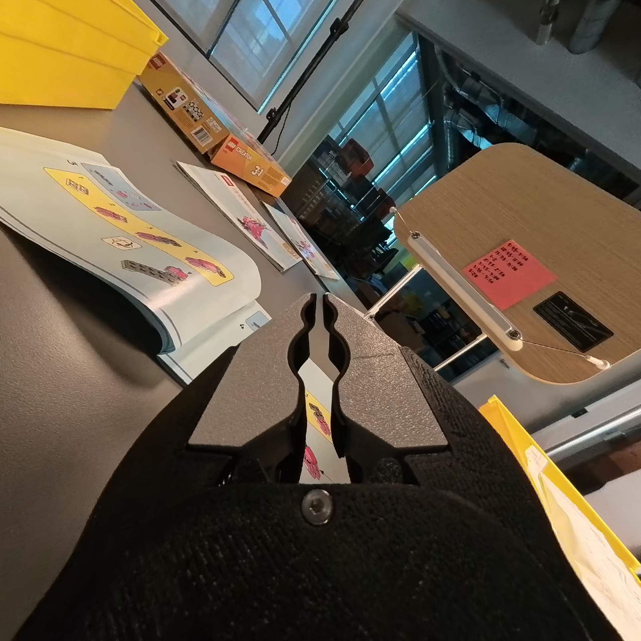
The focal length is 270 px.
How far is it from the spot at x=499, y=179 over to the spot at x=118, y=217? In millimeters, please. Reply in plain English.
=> The vector from the spot at x=499, y=179 to the spot at x=118, y=217 has a length of 492 millimeters.
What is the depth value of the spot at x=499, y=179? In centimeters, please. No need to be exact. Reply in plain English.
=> The spot at x=499, y=179 sits 41 centimeters from the camera.
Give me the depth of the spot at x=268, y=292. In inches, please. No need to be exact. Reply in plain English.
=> The z-distance from the camera to the spot at x=268, y=292 is 12 inches.
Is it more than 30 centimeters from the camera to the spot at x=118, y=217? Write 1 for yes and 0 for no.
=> 0
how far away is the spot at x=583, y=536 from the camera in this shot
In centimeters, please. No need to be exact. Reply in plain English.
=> Looking through the camera, the spot at x=583, y=536 is about 19 centimeters away.
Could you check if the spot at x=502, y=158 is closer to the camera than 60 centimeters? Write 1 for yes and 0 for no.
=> 1
